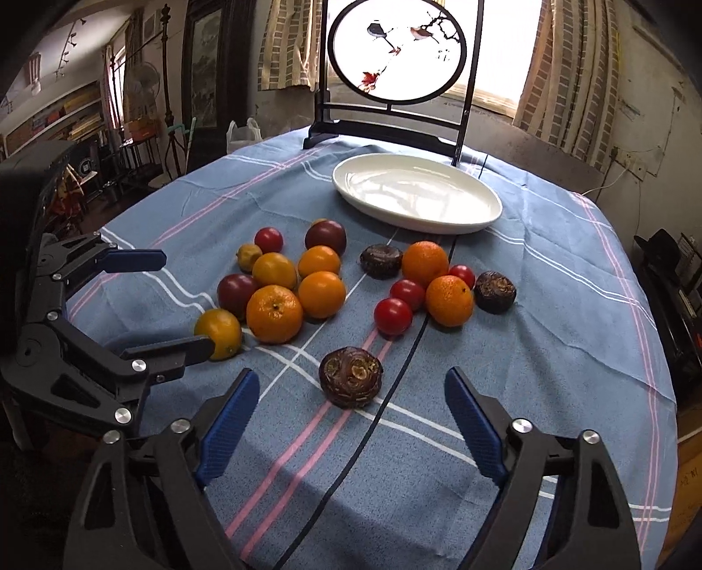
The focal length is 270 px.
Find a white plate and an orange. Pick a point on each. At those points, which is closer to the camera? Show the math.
White plate: pixel (420, 194), depth ~ 38.8 cm
Orange: pixel (274, 309), depth ~ 18.5 cm
Depths: 18.5 < 38.8
Answer: orange
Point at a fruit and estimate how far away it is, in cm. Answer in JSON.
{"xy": [449, 297], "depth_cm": 20.6}
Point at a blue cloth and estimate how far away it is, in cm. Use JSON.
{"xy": [574, 359], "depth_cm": 19.8}
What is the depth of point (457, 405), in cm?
9.8
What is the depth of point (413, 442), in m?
0.151
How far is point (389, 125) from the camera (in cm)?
52.4
